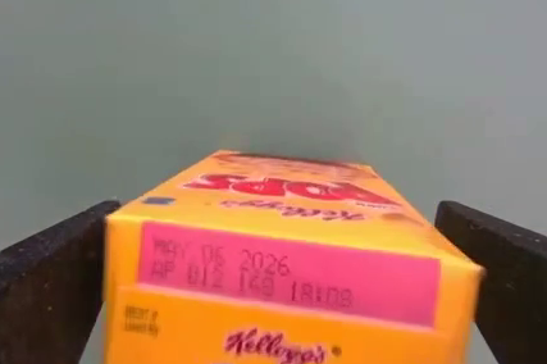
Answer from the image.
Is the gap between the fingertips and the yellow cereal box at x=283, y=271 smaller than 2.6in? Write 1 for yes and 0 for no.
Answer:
1
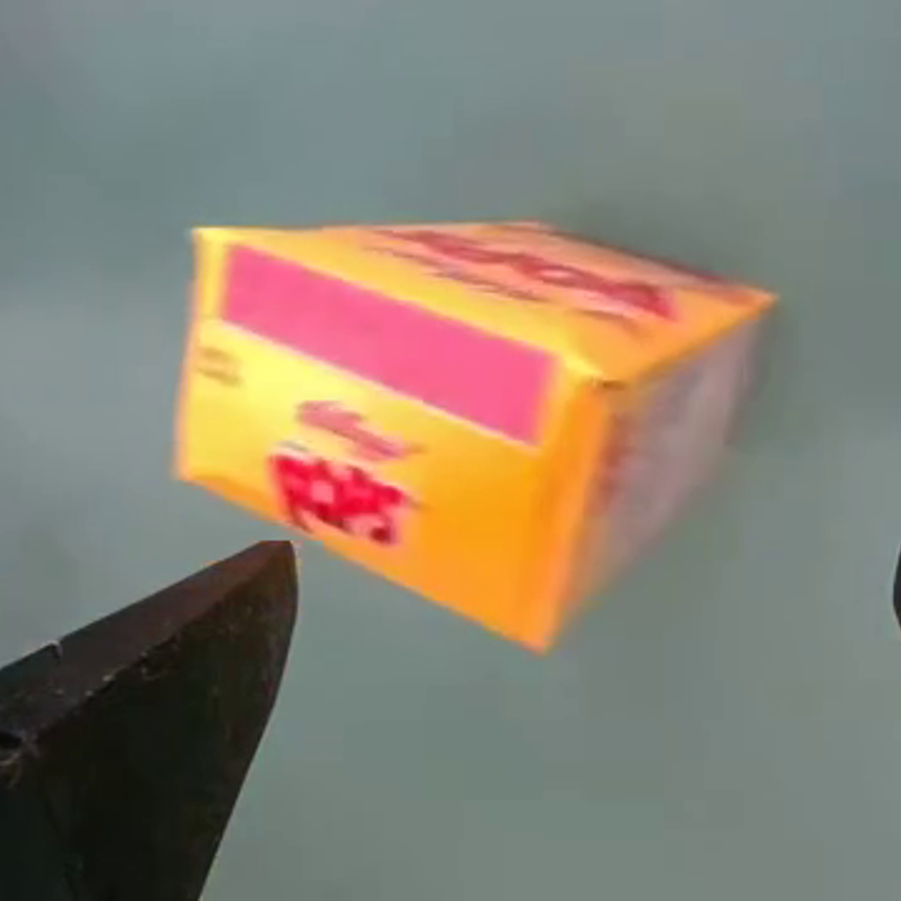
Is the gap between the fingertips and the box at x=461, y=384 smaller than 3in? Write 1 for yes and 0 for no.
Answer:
1
